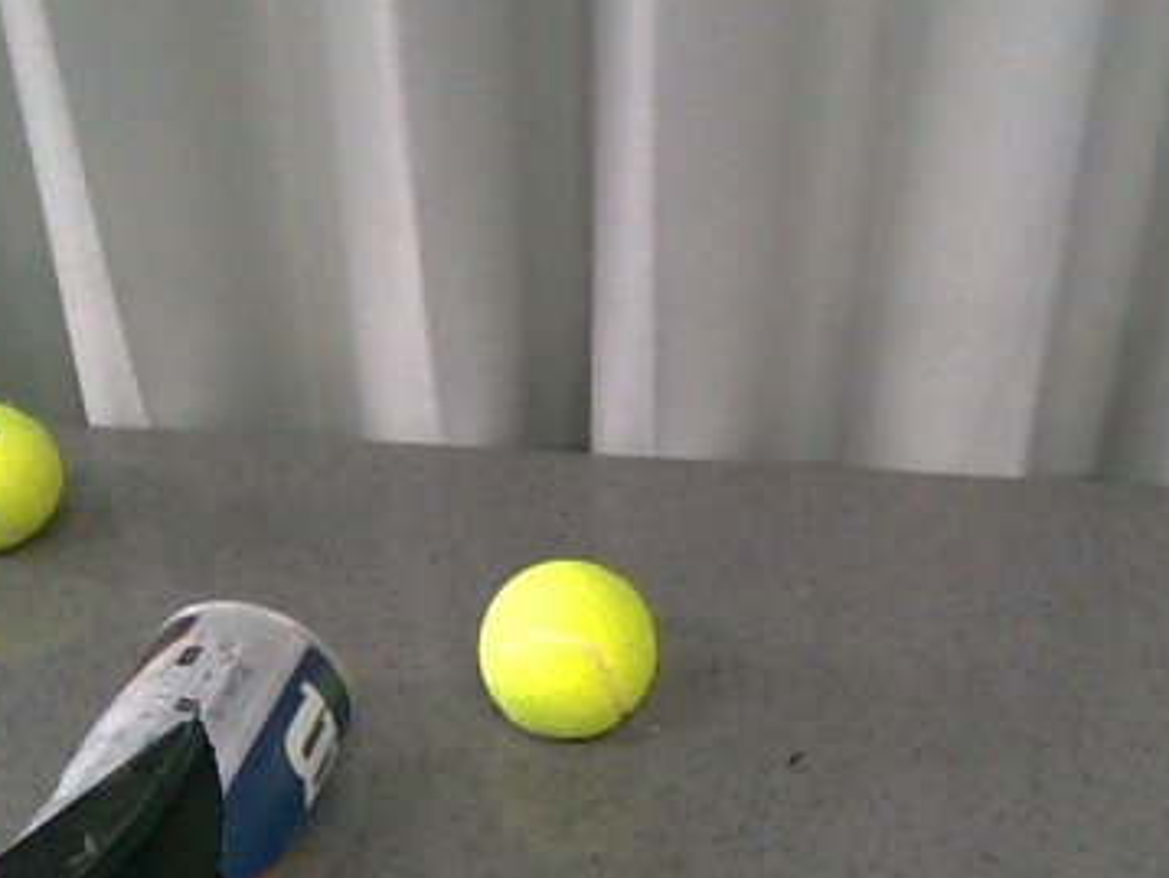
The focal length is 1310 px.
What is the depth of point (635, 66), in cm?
58.9
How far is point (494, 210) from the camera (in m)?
0.650
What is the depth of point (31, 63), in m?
0.599
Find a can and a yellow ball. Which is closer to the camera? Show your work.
Can: at (236, 670), depth ≈ 42.6 cm
Yellow ball: at (563, 631), depth ≈ 47.9 cm
Comparison: 42.6 < 47.9
Answer: can
